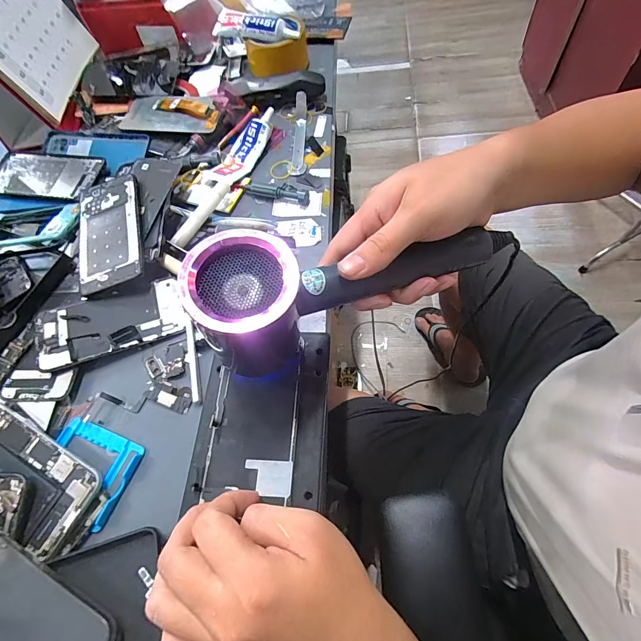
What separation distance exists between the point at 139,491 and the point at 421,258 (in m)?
0.304

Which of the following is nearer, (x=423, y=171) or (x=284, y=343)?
(x=423, y=171)

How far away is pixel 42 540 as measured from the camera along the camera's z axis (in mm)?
281

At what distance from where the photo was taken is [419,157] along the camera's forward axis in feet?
4.920

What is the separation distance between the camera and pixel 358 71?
1793 mm

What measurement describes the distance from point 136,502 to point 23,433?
126 millimetres

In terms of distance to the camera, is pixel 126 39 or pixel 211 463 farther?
pixel 126 39

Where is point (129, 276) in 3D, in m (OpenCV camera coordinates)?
(-0.200, -0.046, 0.374)

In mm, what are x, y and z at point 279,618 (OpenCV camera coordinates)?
(-22, 163, 194)

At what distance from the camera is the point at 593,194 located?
36.4 cm

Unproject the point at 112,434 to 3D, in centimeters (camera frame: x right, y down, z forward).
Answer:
(-19.1, 10.5, 32.8)

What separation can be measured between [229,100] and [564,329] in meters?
0.589

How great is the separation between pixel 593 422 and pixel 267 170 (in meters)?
0.441

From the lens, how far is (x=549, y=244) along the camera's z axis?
1164 mm

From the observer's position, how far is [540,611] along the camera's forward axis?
0.426 metres

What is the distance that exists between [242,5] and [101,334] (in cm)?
54.1

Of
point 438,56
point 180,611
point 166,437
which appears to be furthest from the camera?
point 438,56

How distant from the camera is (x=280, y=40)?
51.6cm

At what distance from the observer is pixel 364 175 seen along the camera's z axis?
1.446 metres

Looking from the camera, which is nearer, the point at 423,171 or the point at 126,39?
the point at 423,171

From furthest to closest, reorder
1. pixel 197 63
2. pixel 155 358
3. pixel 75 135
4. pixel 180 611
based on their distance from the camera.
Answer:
pixel 197 63 > pixel 75 135 > pixel 155 358 > pixel 180 611

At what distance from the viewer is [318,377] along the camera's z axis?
32.0 cm

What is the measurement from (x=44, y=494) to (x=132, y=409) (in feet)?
0.291
